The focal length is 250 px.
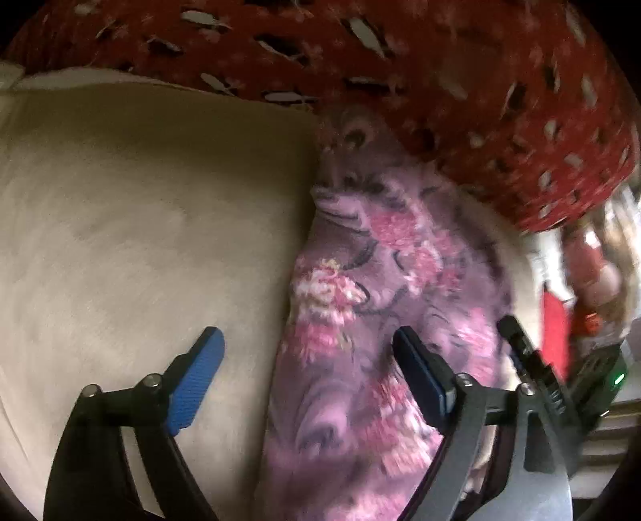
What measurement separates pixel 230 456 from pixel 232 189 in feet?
0.455

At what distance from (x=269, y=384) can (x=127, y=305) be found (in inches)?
2.94

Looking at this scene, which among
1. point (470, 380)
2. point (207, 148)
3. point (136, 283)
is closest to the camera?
point (470, 380)

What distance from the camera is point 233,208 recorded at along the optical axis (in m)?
0.122

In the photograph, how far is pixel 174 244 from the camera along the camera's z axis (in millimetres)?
103

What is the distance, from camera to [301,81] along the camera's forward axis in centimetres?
16.4

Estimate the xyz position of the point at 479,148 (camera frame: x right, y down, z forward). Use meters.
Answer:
(0.172, -0.116, 0.187)

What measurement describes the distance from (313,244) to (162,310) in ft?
0.252

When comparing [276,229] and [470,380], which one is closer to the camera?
[470,380]

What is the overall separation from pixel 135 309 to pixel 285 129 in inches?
5.66

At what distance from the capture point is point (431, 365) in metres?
0.080

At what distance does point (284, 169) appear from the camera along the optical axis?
0.142 meters

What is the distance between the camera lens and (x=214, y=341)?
0.305 feet

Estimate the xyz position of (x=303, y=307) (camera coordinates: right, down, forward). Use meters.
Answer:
(-0.003, 0.019, 0.107)

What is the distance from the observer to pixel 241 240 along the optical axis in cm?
11.9

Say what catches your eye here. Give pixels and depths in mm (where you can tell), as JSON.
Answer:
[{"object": "small garment", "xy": [361, 341]}, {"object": "wide beige cushion", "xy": [132, 225]}, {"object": "big red pillow", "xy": [401, 68], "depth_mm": 136}]

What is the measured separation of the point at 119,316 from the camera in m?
0.083

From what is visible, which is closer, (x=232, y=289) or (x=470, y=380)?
(x=470, y=380)
